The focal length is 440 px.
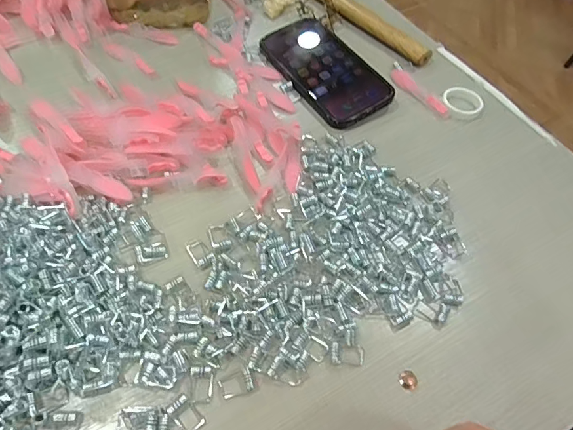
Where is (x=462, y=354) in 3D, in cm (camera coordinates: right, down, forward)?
(12.0, 9.5, 29.8)

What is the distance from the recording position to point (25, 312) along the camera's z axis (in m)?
0.287

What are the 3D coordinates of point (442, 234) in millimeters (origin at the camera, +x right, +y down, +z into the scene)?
(124, 16, 346)

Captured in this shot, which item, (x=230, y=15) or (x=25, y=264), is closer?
(x=25, y=264)

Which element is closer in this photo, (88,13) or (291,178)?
(291,178)

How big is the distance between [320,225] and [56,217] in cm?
20.2

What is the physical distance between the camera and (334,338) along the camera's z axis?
297 millimetres

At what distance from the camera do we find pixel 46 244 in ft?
1.035

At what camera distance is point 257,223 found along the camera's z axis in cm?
34.4

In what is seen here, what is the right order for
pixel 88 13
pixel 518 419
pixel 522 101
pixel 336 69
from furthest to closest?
pixel 522 101 > pixel 88 13 > pixel 336 69 > pixel 518 419

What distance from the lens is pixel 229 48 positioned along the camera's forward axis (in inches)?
18.38

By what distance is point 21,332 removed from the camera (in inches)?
11.07

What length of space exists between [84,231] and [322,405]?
0.212 metres

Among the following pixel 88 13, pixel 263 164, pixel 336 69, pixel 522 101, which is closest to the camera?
pixel 263 164

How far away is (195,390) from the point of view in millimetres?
276

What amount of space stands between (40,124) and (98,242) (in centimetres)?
14.2

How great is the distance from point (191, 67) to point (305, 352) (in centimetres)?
31.1

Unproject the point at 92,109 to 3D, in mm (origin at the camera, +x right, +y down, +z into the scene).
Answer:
(-173, -94, 390)

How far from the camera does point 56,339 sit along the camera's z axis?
0.279 metres

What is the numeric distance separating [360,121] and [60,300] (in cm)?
29.1

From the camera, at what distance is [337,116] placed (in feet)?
1.361

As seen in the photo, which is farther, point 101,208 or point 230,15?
point 230,15

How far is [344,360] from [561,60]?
197.9 centimetres
